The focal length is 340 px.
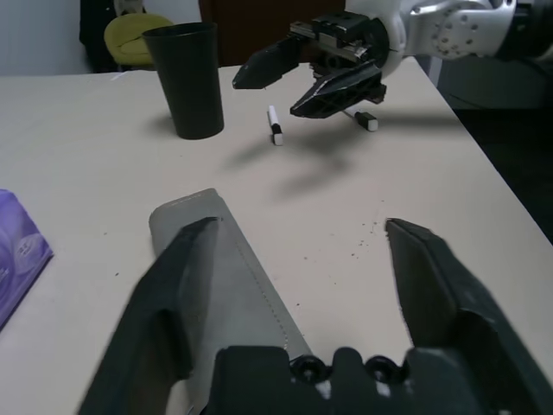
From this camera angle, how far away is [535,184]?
4.841 ft

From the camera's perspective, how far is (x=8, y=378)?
0.595 ft

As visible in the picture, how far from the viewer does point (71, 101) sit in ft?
1.952

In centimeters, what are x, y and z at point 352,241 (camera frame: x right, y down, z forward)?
(5.4, 2.5, 24.5)

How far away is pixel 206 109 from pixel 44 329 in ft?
0.907

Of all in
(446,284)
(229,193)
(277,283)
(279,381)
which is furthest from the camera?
(229,193)

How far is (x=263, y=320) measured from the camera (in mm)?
169

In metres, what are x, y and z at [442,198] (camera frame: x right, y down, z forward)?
(0.135, -0.007, 0.276)

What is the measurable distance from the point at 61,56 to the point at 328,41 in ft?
6.616

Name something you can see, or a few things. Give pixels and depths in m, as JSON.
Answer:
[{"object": "thin white pen", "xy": [275, 126], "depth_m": 0.399}]

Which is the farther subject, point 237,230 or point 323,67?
point 323,67

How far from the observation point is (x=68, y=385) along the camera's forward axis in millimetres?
176

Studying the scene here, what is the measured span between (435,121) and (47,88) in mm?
729

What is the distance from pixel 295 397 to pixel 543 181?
1856mm

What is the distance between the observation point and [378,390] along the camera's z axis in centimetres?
5.6

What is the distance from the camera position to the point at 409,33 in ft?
0.955

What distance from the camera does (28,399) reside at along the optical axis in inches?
6.74

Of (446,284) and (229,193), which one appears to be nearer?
(446,284)
